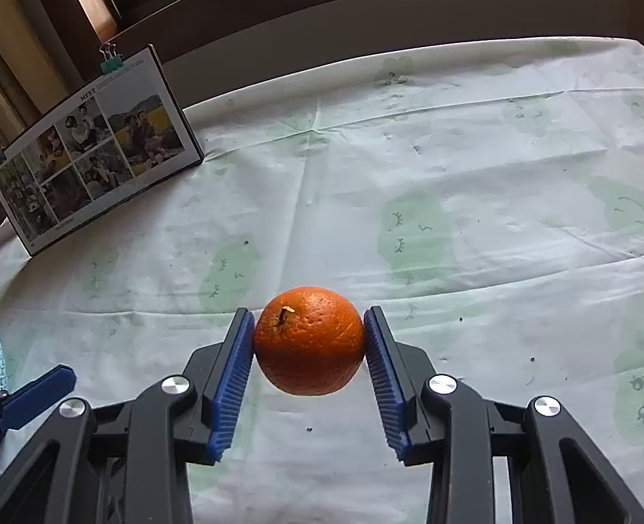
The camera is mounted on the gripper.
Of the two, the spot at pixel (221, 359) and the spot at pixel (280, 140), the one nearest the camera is the spot at pixel (221, 359).
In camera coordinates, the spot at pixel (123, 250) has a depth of 0.298 metres.
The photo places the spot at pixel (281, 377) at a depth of 0.114 metres.
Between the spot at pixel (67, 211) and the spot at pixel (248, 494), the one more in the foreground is the spot at pixel (248, 494).
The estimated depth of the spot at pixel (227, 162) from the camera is 0.335 metres.
